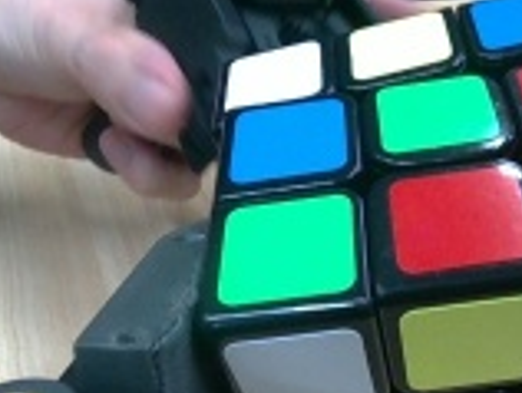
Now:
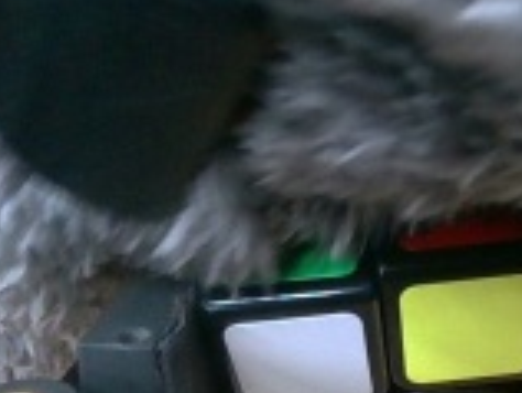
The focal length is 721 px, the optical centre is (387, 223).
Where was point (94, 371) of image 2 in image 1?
on the gripper
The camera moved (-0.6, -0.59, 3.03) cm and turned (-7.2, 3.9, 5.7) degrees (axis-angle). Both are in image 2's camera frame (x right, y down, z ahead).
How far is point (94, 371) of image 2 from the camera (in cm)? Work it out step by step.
Same point in image 1: it moves with the camera, so can't triangulate
Estimated depth ≈ 8.6 cm
